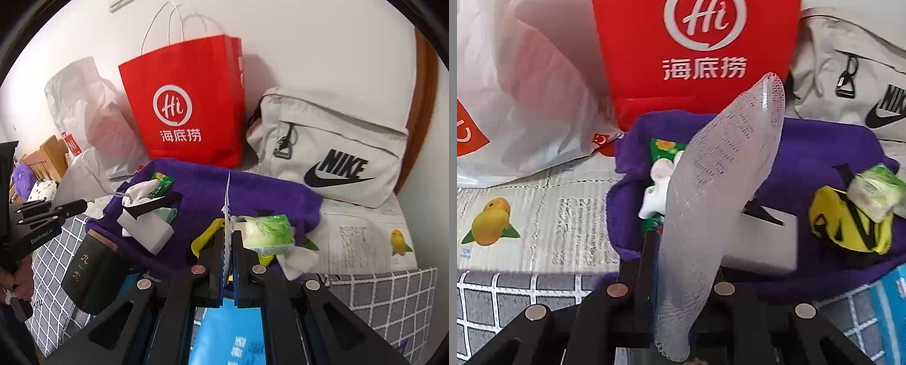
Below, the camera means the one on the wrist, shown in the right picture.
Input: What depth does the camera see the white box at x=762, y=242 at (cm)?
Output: 19.3 cm
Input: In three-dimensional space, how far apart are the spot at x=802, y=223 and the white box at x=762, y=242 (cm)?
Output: 8.9 cm
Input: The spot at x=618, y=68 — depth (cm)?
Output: 26.9 cm
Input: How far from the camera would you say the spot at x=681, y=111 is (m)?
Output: 0.311 m
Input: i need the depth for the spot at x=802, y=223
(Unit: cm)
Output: 25.5 cm
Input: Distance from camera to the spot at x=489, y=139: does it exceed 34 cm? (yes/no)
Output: No
